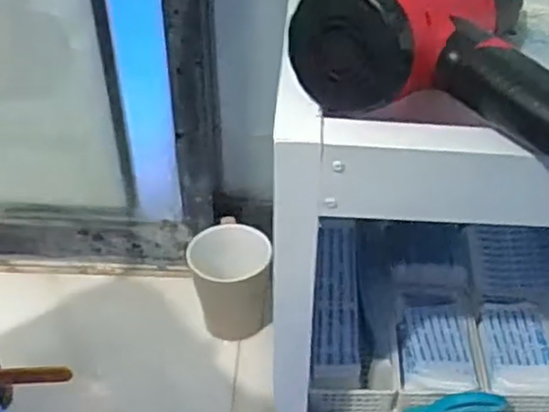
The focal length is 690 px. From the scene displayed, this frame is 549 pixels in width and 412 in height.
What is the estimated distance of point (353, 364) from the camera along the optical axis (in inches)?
22.75

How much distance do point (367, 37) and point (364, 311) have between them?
328 millimetres

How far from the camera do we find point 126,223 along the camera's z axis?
2.520 feet

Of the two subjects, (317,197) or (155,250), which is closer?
(317,197)

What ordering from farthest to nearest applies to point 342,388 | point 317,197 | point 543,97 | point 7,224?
point 7,224
point 342,388
point 317,197
point 543,97

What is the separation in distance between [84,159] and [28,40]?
13.3 centimetres

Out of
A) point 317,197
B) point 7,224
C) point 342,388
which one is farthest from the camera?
point 7,224

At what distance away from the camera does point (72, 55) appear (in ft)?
2.13

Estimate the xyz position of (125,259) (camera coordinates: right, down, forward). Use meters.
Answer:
(-0.161, 0.061, 0.789)

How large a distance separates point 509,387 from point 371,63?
338 mm

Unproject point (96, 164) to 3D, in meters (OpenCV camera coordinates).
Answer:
(-0.177, -0.040, 0.735)

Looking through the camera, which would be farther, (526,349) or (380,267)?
(380,267)

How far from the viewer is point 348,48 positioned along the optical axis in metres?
0.37

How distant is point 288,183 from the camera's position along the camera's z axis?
38.0 cm

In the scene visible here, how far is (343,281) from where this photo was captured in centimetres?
65.9

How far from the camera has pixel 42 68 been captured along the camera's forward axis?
26.11 inches

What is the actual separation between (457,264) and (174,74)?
12.67 inches

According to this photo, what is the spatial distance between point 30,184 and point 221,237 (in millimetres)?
206

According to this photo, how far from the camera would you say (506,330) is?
60.5cm

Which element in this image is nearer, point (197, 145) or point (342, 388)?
point (342, 388)

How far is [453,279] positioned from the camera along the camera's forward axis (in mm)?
650

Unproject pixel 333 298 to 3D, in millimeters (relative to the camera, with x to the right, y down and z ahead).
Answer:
(57, 87, 643)

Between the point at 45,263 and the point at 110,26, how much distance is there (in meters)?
0.31
